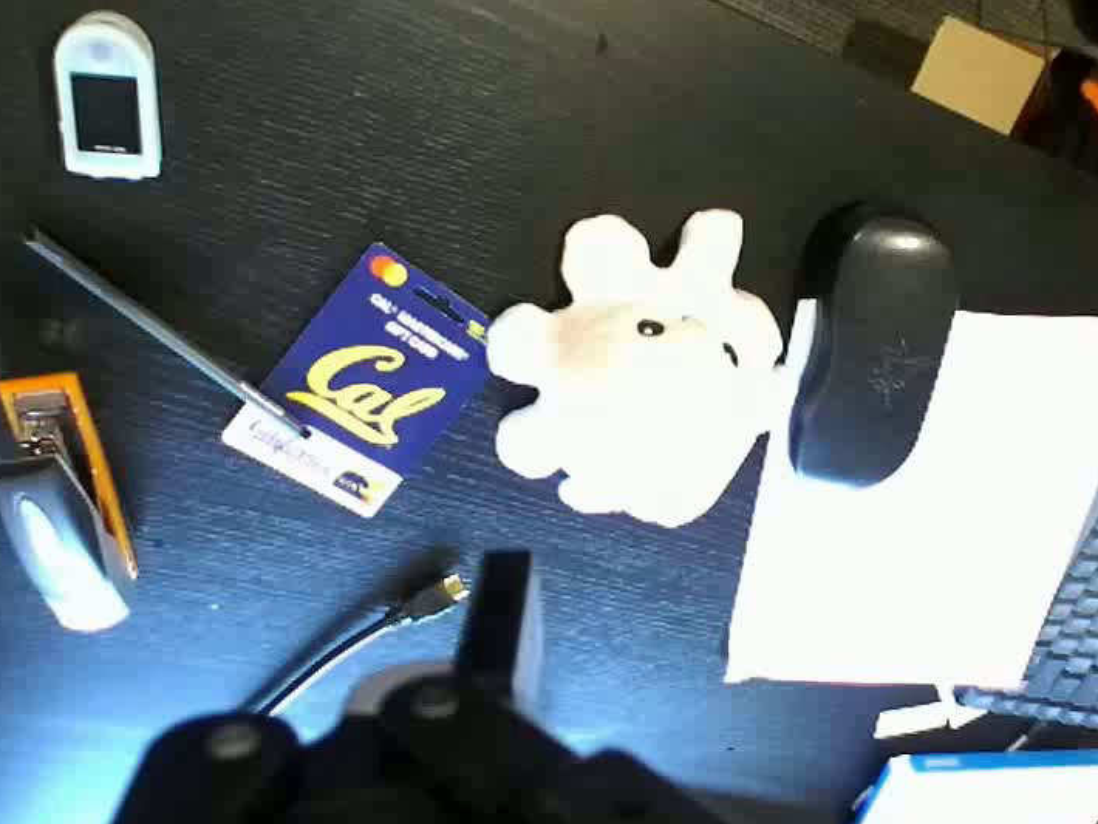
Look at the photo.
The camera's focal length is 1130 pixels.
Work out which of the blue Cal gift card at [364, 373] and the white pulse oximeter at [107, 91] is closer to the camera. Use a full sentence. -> Of the blue Cal gift card at [364, 373] and the white pulse oximeter at [107, 91], the camera is closer to the white pulse oximeter.
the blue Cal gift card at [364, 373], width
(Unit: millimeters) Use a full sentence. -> Measured across, the blue Cal gift card at [364, 373] comes to 91 mm.
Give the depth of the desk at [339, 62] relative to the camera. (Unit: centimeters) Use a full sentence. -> Relative to the camera, the desk at [339, 62] sits at a depth of 50.6 cm.
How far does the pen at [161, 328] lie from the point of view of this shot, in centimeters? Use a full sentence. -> Along the camera's viewing axis, the pen at [161, 328] is 54.1 cm out.
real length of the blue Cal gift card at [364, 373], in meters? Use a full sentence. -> The estimate for the length of the blue Cal gift card at [364, 373] is 0.135 m.
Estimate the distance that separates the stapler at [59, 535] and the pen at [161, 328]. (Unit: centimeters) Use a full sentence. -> A straight line from the stapler at [59, 535] to the pen at [161, 328] would be 10.8 cm long.
